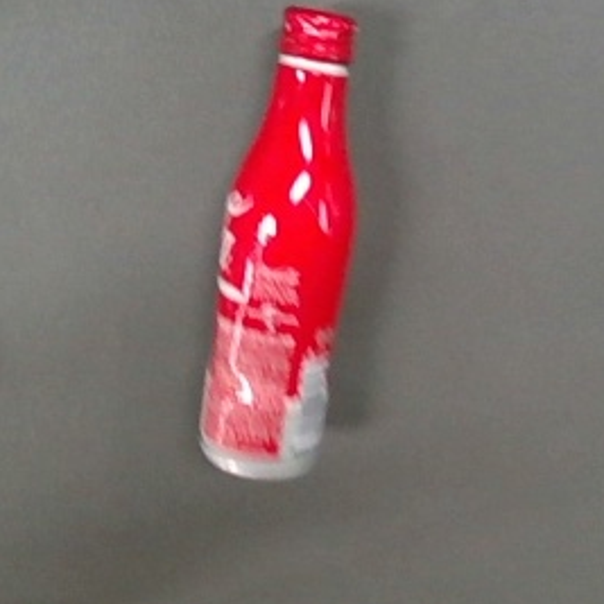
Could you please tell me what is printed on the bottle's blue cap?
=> The cap is red, not blue.
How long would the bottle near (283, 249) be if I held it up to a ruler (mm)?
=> 187 millimeters
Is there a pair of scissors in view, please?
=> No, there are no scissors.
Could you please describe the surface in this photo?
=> It is a plain, smooth-looking gray surface.
